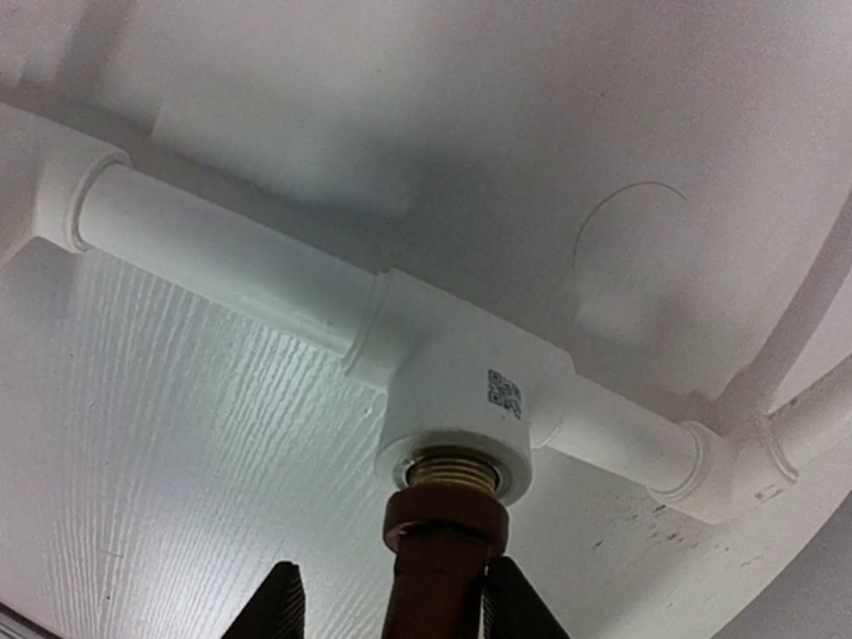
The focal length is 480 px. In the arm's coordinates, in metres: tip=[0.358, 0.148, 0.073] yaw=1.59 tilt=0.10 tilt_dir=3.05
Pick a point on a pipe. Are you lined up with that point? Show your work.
Pipe: at (230, 259)
Spot straight below the gripper: (403, 578)
Error right in the image: about -0.044 m
Error up in the image: about 0.058 m
Image right, in the arm's axes = (cos(yaw), sin(yaw)) = (cos(1.59), sin(1.59)) = (-0.019, 1.000)
Image up, in the arm's axes = (-sin(yaw), cos(yaw)) = (-1.000, -0.019)
Move = error right * image right + error up * image up = -0.044 * (-0.019, 1.000) + 0.058 * (-1.000, -0.019) = (-0.057, -0.045) m
Goal = tip + move = (0.358, 0.148) + (-0.057, -0.045) = (0.301, 0.103) m
Length of the move = sqrt((-0.057)^2 + (-0.045)^2) = 0.073 m
Lined up (within 0.02 m)? 0.073 >= 0.02, so no
